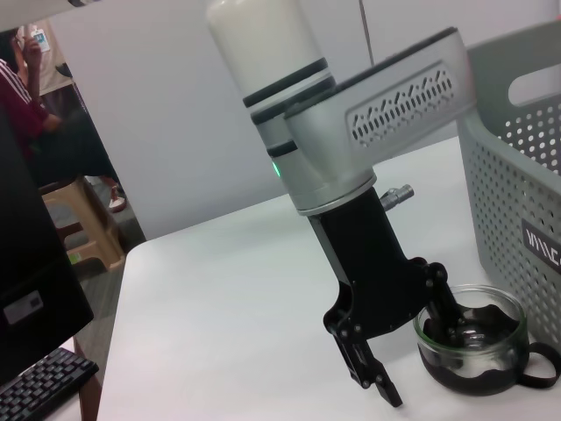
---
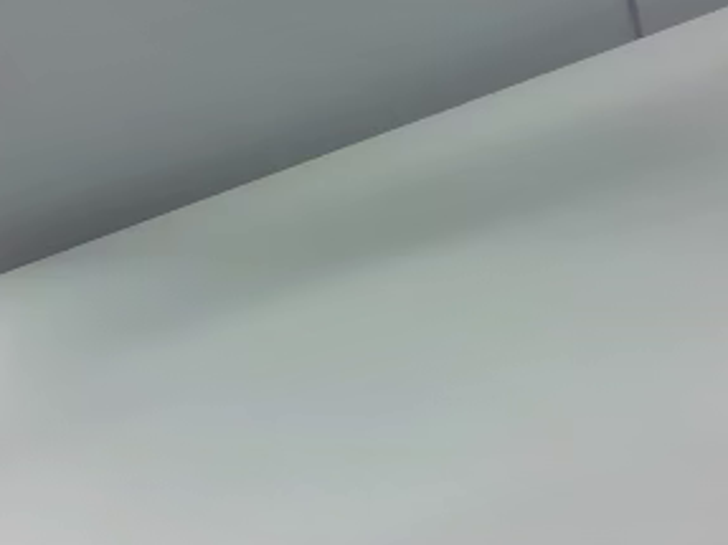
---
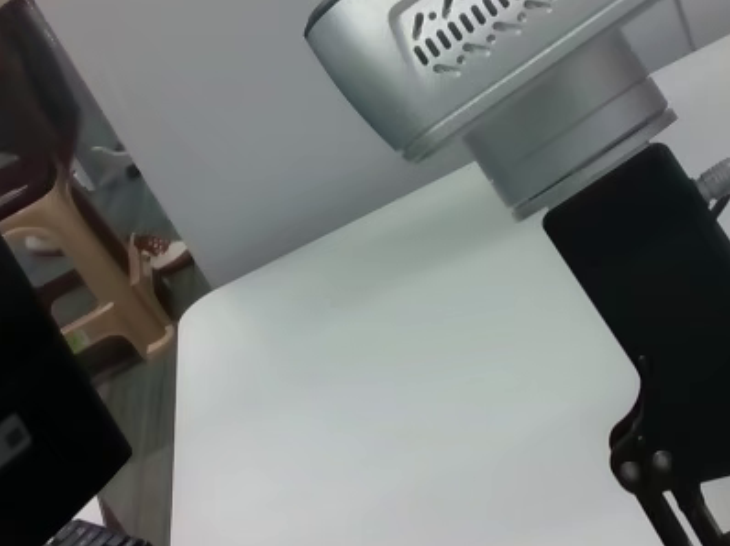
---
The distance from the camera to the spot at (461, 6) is 27.5 centimeters.
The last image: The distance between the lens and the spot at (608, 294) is 32.0 centimeters.
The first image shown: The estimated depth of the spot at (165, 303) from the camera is 59.2 centimeters.
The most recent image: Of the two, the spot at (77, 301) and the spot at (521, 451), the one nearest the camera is the spot at (521, 451).
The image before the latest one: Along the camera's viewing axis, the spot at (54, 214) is 78.3 centimeters out.
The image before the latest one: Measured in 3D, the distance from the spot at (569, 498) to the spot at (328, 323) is 16.3 centimeters.
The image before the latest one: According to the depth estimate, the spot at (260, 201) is 73.9 centimeters from the camera.
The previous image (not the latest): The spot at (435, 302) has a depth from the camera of 60.8 centimeters.
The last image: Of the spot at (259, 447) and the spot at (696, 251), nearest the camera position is the spot at (696, 251).
